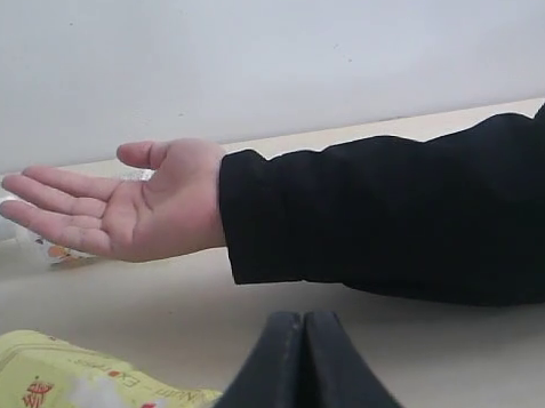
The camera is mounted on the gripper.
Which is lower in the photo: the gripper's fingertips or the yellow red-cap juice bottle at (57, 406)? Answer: The yellow red-cap juice bottle at (57, 406).
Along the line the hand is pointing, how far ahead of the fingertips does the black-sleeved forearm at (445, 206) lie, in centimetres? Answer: 18.6 cm.
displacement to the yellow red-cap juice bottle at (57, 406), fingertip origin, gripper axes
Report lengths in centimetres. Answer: Left by 12.1 cm, down by 12.7 cm, forward by 13.4 cm.
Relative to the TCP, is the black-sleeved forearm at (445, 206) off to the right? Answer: Yes.
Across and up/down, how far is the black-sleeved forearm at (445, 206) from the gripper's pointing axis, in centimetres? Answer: Right by 8.3 cm, down by 4.0 cm.
